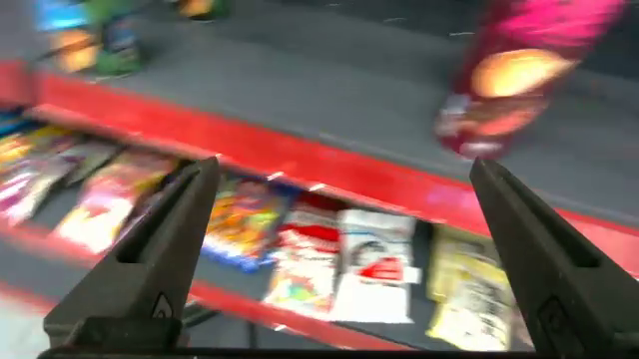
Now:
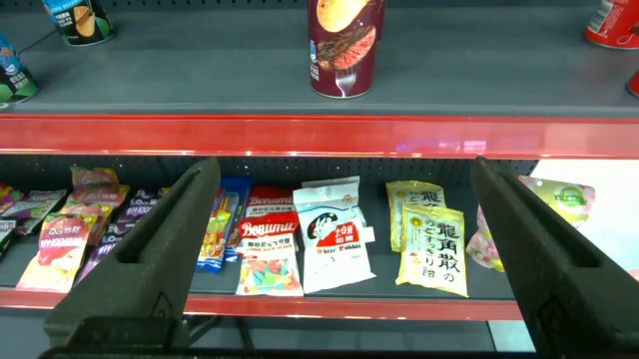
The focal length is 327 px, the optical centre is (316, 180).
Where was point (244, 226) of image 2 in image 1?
[287, 232]
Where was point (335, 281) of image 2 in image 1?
[369, 316]
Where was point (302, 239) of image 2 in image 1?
[343, 263]
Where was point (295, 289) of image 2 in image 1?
[325, 313]
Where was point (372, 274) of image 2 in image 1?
[409, 320]
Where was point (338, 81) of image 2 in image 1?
[477, 145]
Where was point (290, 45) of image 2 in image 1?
[407, 74]
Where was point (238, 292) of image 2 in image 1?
[267, 300]
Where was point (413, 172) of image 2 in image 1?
hidden
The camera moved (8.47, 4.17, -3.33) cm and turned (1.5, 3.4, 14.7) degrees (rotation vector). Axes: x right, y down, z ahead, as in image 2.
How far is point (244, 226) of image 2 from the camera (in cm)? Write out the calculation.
In image 1: (287, 232)
Lens distortion: small
Without the rotation = (287, 232) rotated by (-1.5, -3.4, -14.7) degrees = (283, 249)
Disparity in x = 283 - 244 = 39 px
Pixels from centre = 283 - 316 = -33 px
Depth = (focal length * move right - pixels from centre * move ahead) / disparity = (327 * 8.47 - (-33) * (-3.33)) / 39 = (2769.69 - 109.89) / 39 = 2659.8 / 39 = 68.2 cm
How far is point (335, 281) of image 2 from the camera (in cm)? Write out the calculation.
In image 1: (369, 316)
Lens distortion: small
Without the rotation = (369, 316) rotated by (-1.5, -3.4, -14.7) degrees = (384, 309)
Disparity in x = 384 - 335 = 49 px
Pixels from centre = 384 - 316 = 68 px
Depth = (focal length * move right - pixels from centre * move ahead) / disparity = (327 * 8.47 - 68 * (-3.33)) / 49 = (2769.69 - (-226.44)) / 49 = 2996.13 / 49 = 61.1 cm
